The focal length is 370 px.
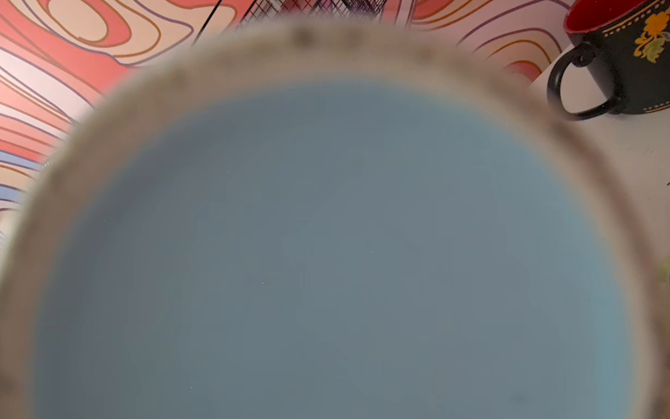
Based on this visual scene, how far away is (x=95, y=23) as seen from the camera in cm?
53.8

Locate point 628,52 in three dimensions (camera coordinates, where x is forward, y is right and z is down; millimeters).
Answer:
(404, 276, -136)

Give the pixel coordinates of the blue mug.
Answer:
(329, 320)

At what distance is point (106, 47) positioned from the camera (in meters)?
0.551

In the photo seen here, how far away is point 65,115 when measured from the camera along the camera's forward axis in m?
0.568

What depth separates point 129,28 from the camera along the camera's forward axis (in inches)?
21.61

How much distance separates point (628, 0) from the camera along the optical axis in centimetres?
46.1

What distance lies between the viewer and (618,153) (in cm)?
43.6

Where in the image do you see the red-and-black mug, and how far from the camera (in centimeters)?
[652, 29], 38.7 centimeters

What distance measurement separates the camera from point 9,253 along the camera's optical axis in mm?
55

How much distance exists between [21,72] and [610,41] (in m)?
0.759

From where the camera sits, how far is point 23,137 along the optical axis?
0.566m

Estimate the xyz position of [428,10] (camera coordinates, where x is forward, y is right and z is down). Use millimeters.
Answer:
(634, 140, -290)

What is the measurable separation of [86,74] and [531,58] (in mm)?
727
